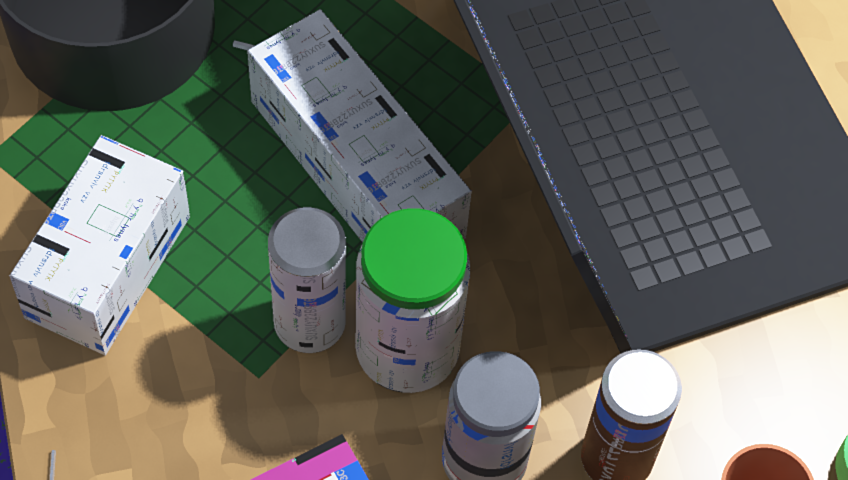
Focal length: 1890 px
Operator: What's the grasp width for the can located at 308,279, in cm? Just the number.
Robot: 5
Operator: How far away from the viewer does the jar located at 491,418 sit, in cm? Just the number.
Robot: 123
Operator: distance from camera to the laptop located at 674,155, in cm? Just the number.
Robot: 147
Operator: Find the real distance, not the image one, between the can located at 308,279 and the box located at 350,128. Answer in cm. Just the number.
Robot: 16
